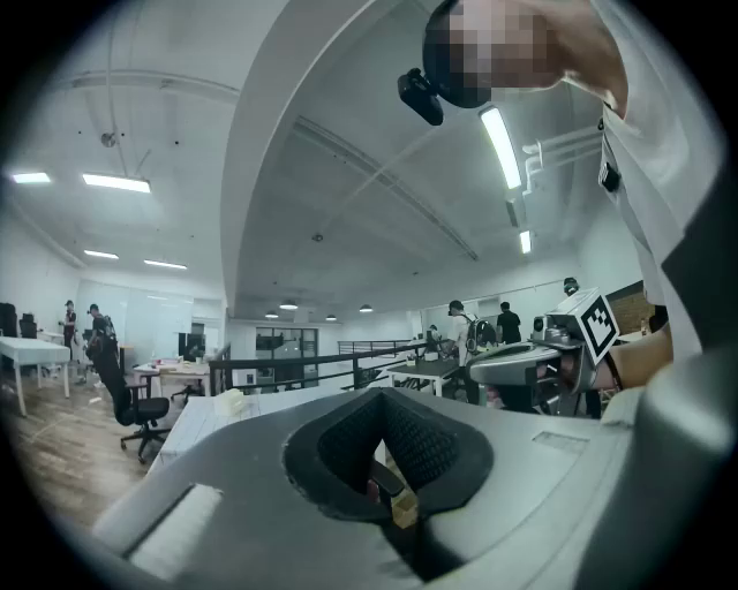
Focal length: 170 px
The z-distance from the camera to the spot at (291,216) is 3.02 m.
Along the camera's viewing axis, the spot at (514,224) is 2.37 m out.
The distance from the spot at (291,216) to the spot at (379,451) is 3.71 m.
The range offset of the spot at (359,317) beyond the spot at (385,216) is 4.55 m.
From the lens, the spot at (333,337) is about 8.00 m away.
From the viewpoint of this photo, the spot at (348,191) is 2.56 m away.
